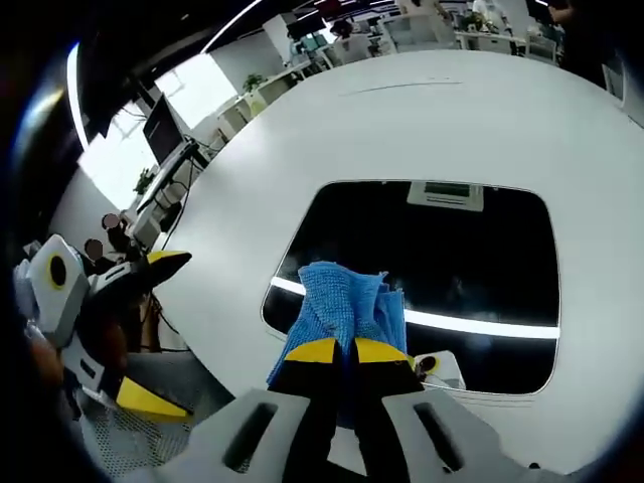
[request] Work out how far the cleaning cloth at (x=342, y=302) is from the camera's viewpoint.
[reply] Maybe 11.2 cm.
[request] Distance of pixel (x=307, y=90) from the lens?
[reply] Depth: 68.0 cm.
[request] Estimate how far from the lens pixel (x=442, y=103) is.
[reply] It's about 26.1 cm away.
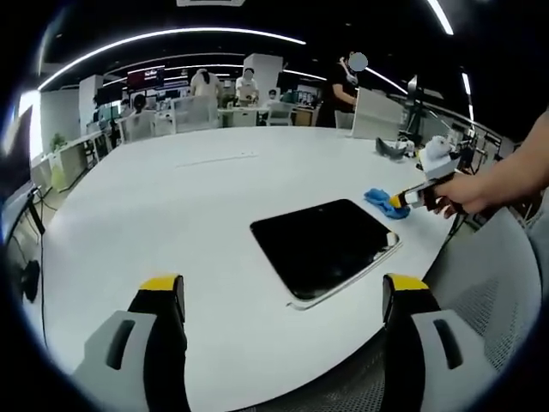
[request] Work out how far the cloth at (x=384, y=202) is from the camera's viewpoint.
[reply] Maybe 37.7 cm.
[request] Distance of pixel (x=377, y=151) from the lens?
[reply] Depth: 88.7 cm.
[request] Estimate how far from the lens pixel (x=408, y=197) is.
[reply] It's about 30.3 cm away.
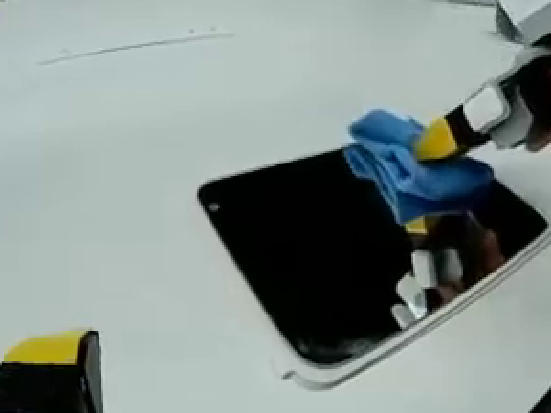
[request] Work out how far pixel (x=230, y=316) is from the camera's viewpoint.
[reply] Maybe 22.0 cm.
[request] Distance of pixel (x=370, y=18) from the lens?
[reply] Depth: 74.7 cm.
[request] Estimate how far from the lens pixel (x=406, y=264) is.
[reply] It's about 24.8 cm away.
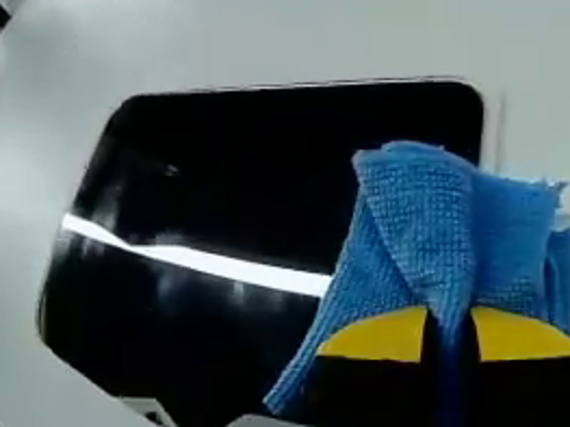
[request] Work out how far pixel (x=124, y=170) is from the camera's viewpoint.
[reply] Maybe 24.8 cm.
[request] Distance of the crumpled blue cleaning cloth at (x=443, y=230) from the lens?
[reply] Depth: 11.0 cm.
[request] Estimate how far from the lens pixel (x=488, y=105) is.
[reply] It's about 15.3 cm away.
